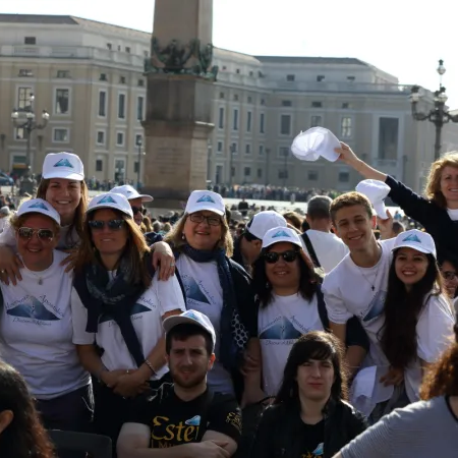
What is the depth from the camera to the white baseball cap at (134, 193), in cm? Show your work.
Edge pixels: (109, 190), (153, 199)
Physical size across the view: about 29.8 cm
Apparent size = sqrt((153 - 109)^2 + (199 - 190)^2) = 45 px
Focal length: about 1290 px
Distance = focal length * physical size / apparent size = 1290 * 29.8 / 45 = 854.3 cm
